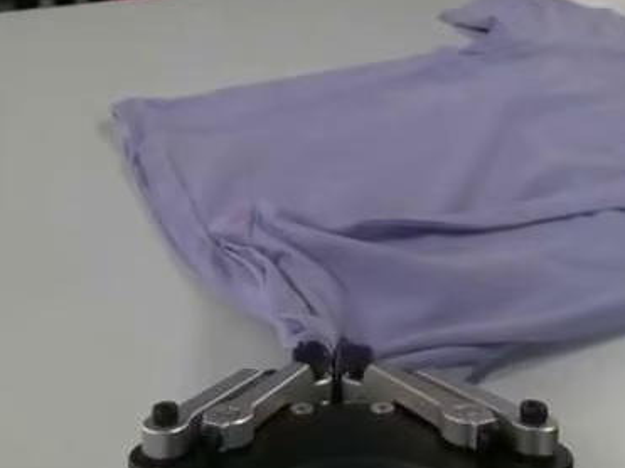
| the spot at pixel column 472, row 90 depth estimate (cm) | 45 |
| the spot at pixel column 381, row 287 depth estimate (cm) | 28 |
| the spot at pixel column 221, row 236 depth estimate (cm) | 30 |
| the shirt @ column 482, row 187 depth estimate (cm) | 36 |
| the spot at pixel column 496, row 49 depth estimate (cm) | 51 |
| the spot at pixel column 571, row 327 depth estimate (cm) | 27 |
